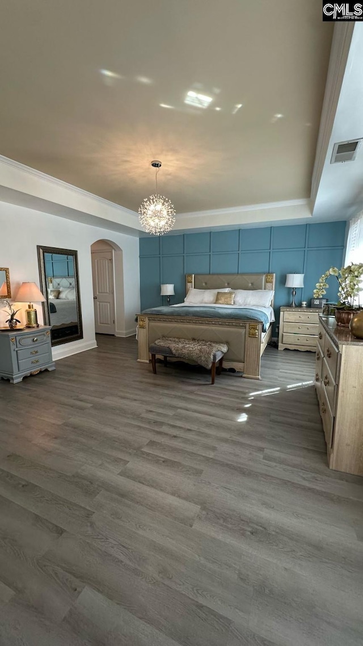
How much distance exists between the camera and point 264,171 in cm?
354

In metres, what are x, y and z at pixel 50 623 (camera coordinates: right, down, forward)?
(-0.52, 1.19, 1.05)

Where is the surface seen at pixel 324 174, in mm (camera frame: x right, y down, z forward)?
(1560, -1622, 2893)

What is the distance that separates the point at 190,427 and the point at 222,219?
14.2 feet

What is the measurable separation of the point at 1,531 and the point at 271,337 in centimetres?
521

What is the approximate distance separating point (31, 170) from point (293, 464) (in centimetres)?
436

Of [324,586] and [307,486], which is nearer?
[324,586]

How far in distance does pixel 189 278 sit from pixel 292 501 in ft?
16.9

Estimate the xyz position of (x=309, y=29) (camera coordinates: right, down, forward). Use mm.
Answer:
(749, -1720, 1550)

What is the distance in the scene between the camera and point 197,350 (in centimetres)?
341

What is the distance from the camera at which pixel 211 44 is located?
1671 millimetres

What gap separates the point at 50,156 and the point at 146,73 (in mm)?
1770

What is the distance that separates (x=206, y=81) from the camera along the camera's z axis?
1.97 meters

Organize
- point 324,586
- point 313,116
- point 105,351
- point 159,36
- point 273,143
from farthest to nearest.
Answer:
point 105,351
point 273,143
point 313,116
point 159,36
point 324,586

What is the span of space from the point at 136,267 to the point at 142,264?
0.56ft

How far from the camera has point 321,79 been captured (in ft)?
6.26

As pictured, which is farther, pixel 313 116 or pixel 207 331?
pixel 207 331

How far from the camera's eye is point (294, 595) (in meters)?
1.14

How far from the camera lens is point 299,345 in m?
5.01

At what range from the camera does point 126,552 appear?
1.32m

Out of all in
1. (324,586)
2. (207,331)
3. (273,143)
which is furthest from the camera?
(207,331)

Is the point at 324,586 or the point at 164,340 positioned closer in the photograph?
the point at 324,586

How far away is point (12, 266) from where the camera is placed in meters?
3.92
